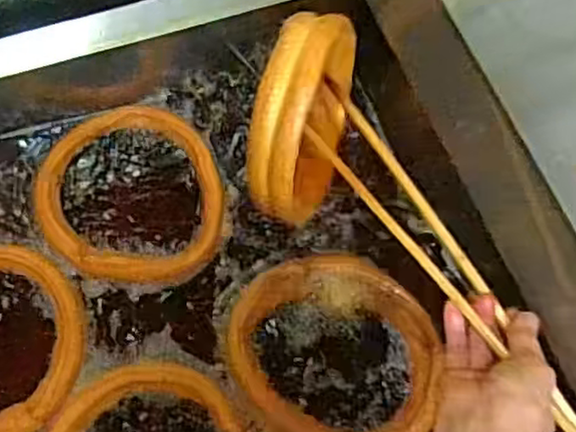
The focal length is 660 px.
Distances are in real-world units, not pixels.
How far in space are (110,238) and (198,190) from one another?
0.103m

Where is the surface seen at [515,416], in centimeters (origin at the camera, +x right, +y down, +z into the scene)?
(13.5, 12.4, 46.7)

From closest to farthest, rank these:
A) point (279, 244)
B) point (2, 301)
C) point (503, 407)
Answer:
point (503, 407) < point (2, 301) < point (279, 244)

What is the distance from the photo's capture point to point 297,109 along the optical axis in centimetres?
57.9

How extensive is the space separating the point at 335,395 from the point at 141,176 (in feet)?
0.930

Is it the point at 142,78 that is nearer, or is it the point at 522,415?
the point at 522,415

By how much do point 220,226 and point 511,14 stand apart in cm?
52.6

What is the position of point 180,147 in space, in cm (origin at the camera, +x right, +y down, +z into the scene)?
(-11.4, -7.3, 69.1)

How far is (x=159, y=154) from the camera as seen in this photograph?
0.689 m

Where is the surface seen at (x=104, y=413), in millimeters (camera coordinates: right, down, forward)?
(-168, 182, 595)

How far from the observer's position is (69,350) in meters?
0.601

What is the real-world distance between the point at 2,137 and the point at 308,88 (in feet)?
1.112

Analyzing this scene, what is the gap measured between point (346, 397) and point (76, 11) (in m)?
0.462

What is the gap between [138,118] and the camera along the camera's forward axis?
0.698m

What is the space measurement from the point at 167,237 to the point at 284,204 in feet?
0.436

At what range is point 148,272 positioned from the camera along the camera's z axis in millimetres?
649

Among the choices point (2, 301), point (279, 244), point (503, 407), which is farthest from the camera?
point (279, 244)

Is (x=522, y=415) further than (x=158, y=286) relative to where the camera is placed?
No

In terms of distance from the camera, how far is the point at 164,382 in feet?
2.020

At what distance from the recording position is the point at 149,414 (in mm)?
605

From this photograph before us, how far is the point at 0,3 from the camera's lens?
59.0 cm

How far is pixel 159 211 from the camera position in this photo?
0.673 metres
